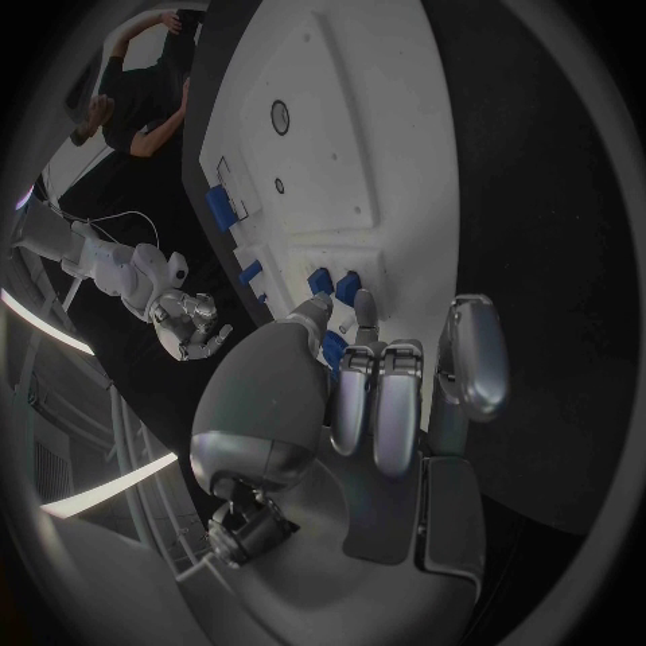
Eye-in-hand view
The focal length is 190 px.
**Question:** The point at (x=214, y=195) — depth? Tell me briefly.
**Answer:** Roughly 21.5cm from the viewpoint.

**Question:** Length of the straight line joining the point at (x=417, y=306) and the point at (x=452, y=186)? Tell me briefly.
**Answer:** I'd say 6.9cm.

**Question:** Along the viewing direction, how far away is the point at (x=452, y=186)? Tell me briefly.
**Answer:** Roughly 6.2cm.

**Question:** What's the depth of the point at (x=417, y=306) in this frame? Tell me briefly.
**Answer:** About 11.7cm from the camera.

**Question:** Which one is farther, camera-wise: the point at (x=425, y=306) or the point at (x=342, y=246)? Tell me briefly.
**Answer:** I think the point at (x=342, y=246).

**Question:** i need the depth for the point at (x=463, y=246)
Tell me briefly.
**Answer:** Its depth is about 7.6cm.

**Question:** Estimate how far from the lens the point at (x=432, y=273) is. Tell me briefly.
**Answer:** Estimated at 9.6cm.

